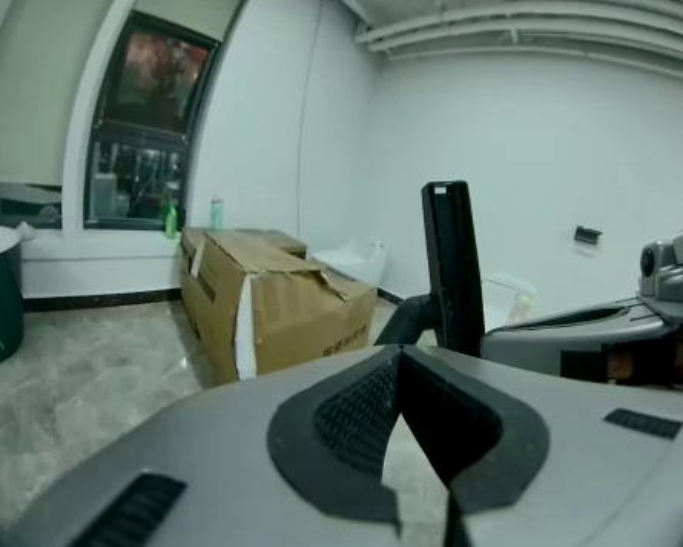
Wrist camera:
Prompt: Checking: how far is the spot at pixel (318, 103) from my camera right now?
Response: 1.721 m, roughly.

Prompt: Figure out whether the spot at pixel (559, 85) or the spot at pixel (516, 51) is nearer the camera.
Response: That would be the spot at pixel (559, 85).

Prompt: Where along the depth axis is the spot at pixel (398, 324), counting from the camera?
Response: Maybe 0.227 m.

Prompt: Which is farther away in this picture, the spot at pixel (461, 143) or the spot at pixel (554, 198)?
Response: Looks like the spot at pixel (461, 143).

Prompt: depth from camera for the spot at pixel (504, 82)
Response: Its depth is about 1.144 m.

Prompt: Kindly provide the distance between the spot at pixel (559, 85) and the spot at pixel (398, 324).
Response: approx 2.164 m

